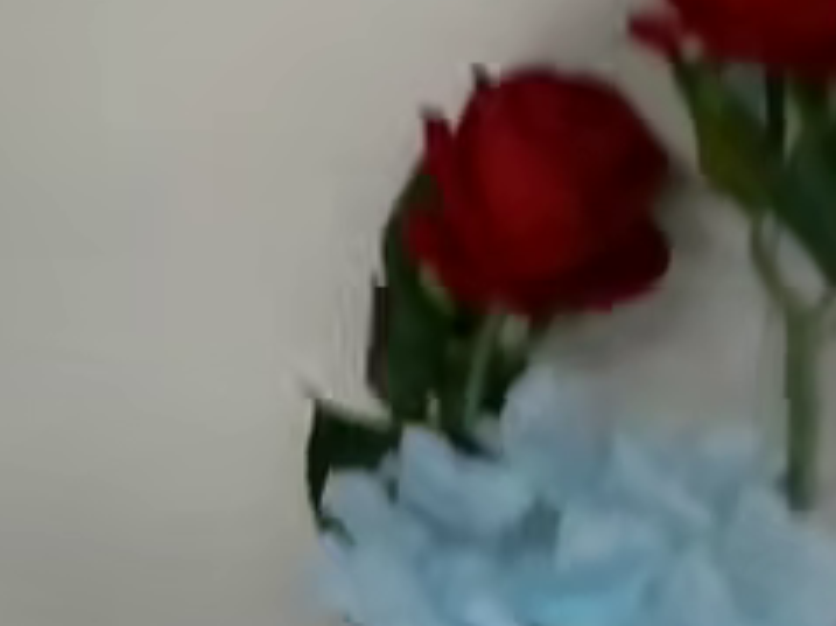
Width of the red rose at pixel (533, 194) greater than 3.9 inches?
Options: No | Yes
No
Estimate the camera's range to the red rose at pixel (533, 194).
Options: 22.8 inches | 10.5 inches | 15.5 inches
15.5 inches
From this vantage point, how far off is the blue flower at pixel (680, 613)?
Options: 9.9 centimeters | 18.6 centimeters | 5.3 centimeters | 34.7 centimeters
34.7 centimeters
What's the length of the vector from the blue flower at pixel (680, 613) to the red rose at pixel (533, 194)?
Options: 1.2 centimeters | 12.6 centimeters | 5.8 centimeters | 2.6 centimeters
12.6 centimeters
